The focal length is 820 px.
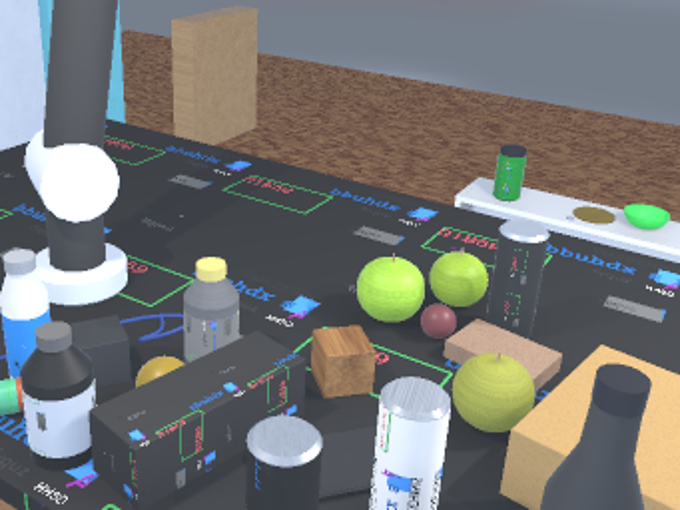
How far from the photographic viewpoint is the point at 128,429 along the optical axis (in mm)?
673

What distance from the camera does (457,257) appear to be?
100.9cm

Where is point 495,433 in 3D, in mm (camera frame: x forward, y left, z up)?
(813, -148, -172)

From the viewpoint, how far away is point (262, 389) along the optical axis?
75.0 centimetres

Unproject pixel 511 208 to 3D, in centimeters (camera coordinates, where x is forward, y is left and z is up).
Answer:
(195.7, -39.8, 11.0)

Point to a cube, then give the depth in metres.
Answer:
[104, 349], 0.813 metres

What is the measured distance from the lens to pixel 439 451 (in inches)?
24.95

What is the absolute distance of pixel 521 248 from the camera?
90.8 centimetres

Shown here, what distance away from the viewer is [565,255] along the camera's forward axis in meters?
1.18

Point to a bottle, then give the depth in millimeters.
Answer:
(22, 307), 770 millimeters

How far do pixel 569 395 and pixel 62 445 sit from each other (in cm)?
45.0

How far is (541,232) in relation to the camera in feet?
3.01

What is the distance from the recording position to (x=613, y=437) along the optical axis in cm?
49.7
